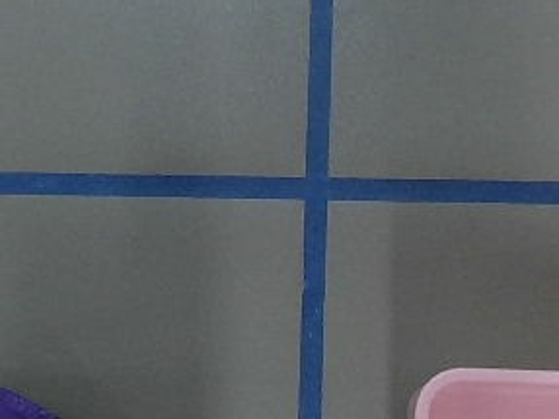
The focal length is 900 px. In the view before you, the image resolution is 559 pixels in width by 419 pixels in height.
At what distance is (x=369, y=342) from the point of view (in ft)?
1.27

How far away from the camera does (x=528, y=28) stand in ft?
1.33

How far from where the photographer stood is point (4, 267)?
39.7 centimetres

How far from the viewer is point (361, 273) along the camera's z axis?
392 mm

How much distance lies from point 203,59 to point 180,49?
0.038 feet

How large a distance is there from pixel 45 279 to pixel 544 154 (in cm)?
22.5

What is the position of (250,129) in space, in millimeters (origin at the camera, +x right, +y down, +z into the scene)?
(-13, -35, 402)

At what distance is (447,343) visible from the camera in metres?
0.39

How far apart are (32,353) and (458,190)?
7.91 inches

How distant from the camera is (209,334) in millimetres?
391

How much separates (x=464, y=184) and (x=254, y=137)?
9.4 centimetres

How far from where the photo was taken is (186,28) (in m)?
0.41

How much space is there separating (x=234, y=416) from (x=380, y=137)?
0.14 m

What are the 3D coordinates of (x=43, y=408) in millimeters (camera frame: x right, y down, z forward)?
(-102, 86, 382)

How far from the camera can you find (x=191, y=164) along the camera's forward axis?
401 mm

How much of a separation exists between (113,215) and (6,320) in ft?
0.22

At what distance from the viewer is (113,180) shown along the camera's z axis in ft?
1.31

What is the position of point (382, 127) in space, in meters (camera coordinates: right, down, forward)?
(0.045, -0.036, 0.401)
